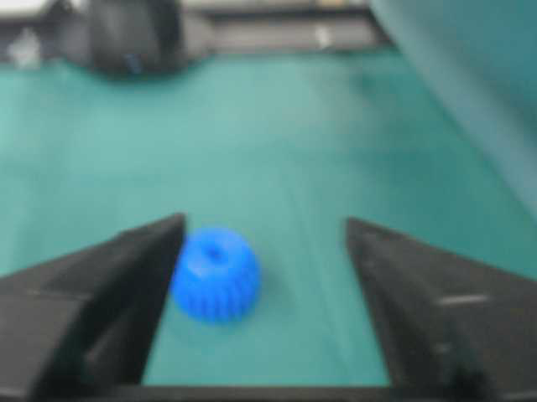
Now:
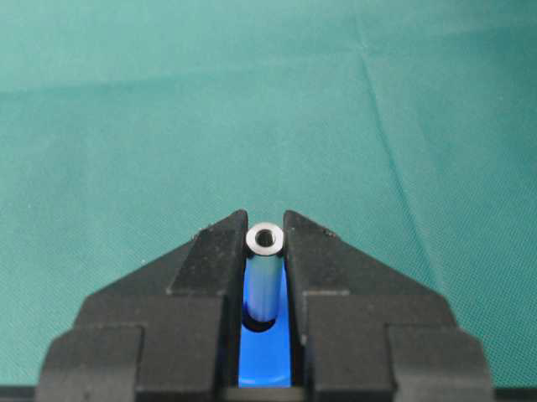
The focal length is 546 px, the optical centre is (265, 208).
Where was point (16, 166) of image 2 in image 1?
[77, 207]
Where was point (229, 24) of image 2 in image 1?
[206, 142]
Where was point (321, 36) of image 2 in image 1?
[260, 149]
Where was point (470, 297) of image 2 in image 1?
[336, 270]
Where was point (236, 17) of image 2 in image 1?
[210, 139]
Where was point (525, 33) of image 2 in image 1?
[378, 151]
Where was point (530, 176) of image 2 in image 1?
[374, 217]
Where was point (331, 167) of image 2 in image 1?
[262, 211]
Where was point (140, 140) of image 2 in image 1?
[151, 196]
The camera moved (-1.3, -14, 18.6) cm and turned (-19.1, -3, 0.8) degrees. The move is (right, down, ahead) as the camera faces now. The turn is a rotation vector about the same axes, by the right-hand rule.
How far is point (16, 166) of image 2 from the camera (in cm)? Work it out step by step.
Same point in image 1: (77, 207)
Lens distortion: small
With the camera's turn undone = (77, 207) rotated by (19.1, 3, -0.8) degrees = (98, 22)
Parallax in y = 22 - 166 = -144 px
Pixels from centre = 22 - 208 = -186 px
Depth = (focal length * move down - pixels from centre * move ahead) / parallax = (546 * (-14) - (-186) * 18.6) / (-144) = (-7644 - (-3459.6)) / (-144) = -4184.4 / (-144) = 29.1 cm
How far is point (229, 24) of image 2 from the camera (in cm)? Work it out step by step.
Same point in image 1: (206, 142)
Lens distortion: small
With the camera's turn undone = (206, 142) rotated by (19.1, 3, -0.8) degrees = (228, -57)
Parallax in y = -57 - 24 = -81 px
Pixels from centre = -57 - 208 = -265 px
Depth = (focal length * move down - pixels from centre * move ahead) / parallax = (546 * (-14) - (-265) * 18.6) / (-81) = (-7644 - (-4929)) / (-81) = -2715 / (-81) = 33.5 cm
